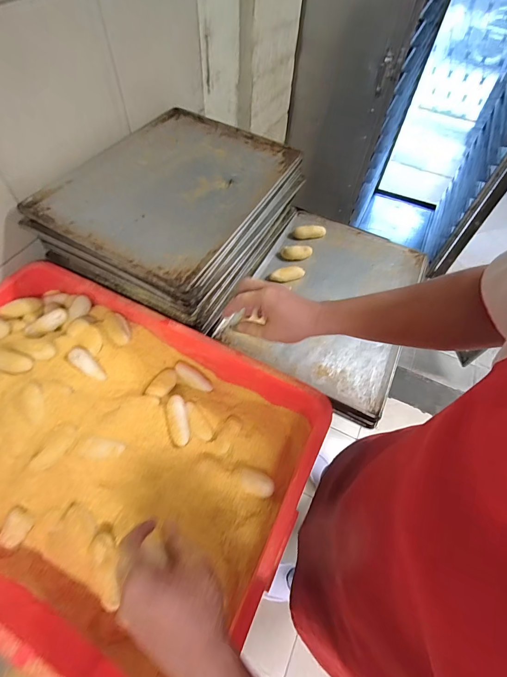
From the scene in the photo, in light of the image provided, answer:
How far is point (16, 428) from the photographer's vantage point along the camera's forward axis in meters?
0.46

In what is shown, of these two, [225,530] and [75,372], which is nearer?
[225,530]

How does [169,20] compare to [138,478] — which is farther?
[169,20]

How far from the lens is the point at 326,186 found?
1.70m

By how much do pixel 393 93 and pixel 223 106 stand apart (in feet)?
2.61

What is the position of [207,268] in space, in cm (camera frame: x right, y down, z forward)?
(-7.3, -11.2, 52.0)

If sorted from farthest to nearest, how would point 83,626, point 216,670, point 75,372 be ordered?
point 75,372 → point 83,626 → point 216,670

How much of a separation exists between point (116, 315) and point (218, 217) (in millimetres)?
255

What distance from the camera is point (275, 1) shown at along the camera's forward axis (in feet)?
3.35

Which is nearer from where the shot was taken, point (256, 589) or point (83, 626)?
point (256, 589)

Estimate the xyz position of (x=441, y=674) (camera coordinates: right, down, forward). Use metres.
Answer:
(0.110, 0.197, 0.189)

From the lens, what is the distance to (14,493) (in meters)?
0.45

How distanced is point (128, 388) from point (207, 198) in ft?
1.25

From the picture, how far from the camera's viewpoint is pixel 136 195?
0.60 m

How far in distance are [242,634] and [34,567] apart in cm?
30.4

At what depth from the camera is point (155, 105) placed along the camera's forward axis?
807 mm

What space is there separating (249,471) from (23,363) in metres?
0.37

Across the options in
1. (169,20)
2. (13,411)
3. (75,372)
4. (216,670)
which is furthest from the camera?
(169,20)

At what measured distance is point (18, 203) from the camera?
1.817ft

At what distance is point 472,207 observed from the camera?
1466 millimetres

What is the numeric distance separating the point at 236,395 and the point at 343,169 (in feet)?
4.97

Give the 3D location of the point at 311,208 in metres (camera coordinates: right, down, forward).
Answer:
(0.317, -0.713, 1.774)

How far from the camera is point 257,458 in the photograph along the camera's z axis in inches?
19.52
